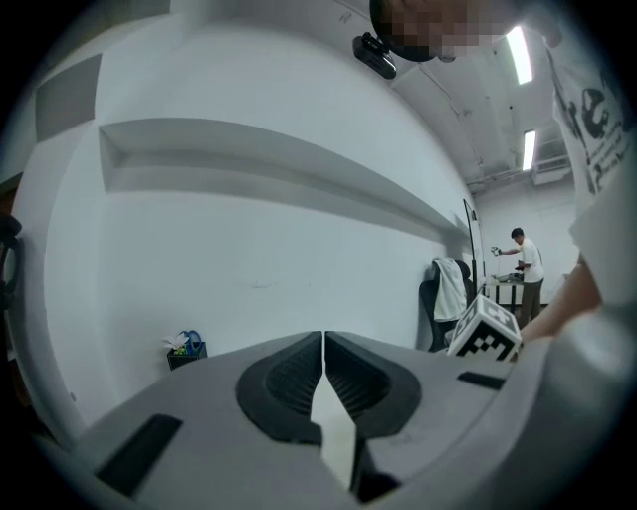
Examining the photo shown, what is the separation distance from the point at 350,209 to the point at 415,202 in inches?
18.17

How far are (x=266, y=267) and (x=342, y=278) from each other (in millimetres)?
310

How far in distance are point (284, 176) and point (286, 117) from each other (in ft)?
0.711

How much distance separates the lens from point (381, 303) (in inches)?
28.37

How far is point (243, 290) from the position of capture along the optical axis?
43.0 cm

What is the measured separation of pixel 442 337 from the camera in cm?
78.3

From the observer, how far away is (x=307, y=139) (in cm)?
40.6

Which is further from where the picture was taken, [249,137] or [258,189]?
[258,189]

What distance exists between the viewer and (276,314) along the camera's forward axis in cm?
46.8

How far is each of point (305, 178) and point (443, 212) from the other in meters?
1.081

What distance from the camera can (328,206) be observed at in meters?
0.626

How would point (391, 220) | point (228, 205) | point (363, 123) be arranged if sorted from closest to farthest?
point (228, 205)
point (363, 123)
point (391, 220)

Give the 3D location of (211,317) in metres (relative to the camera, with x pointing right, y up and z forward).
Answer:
(-0.322, -0.188, 0.372)

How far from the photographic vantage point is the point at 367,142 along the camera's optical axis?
0.555m

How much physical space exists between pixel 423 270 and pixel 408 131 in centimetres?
106.7

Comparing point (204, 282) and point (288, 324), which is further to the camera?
point (288, 324)

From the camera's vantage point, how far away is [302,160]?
502 millimetres

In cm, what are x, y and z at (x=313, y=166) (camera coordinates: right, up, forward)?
(-2.6, 34.3, 54.0)

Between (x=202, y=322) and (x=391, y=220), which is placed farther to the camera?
(x=391, y=220)

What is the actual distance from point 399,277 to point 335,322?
0.496 meters

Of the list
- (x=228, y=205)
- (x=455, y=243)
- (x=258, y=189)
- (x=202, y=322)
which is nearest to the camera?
(x=202, y=322)

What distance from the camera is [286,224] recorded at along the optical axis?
20.68 inches

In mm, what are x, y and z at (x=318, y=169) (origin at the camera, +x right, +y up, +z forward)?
(-3, 341, 560)
